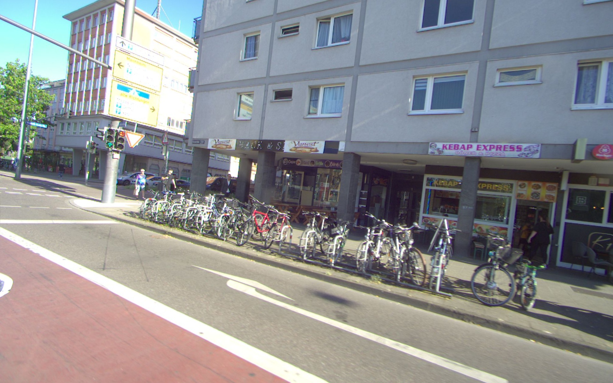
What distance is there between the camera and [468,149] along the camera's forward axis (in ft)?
32.4

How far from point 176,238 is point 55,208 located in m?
5.51

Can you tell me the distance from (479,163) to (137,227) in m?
10.7

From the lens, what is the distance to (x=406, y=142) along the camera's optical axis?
11.0 m

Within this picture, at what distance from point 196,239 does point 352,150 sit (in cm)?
665

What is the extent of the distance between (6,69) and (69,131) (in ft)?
30.8

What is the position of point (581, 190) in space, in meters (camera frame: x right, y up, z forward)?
(9.02, 0.31, 10.37)

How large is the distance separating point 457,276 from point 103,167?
50.2m

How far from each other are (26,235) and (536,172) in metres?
14.7

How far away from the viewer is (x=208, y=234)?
874 centimetres

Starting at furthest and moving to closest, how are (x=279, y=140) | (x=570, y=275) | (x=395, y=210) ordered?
(x=395, y=210), (x=279, y=140), (x=570, y=275)

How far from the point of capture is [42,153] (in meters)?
65.1

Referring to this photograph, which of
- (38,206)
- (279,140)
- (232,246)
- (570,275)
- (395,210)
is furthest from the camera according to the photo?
(395,210)

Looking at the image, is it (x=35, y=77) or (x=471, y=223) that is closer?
(x=471, y=223)

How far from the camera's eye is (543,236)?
9.86 m

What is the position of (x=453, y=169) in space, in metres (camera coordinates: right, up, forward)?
(5.79, 1.18, 12.48)

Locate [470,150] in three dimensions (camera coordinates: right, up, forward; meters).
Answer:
(5.07, 1.48, 9.82)

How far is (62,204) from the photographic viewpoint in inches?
471

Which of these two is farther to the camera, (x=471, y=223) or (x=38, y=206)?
(x=38, y=206)

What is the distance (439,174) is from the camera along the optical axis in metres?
12.8

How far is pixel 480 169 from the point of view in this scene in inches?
397

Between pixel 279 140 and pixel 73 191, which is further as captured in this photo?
pixel 73 191

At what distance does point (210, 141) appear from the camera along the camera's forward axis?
16.3 metres
